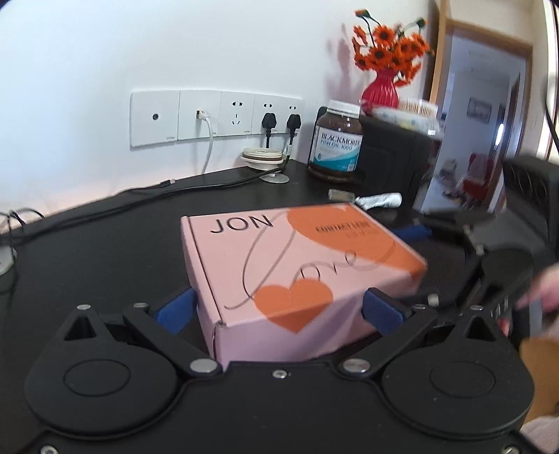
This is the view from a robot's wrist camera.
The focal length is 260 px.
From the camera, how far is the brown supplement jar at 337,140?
18.4 inches

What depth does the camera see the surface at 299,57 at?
20.8 inches

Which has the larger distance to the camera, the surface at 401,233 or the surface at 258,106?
the surface at 258,106

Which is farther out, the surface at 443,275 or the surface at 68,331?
the surface at 443,275

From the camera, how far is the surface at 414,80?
43.5 inches

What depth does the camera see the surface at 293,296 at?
5.6 inches

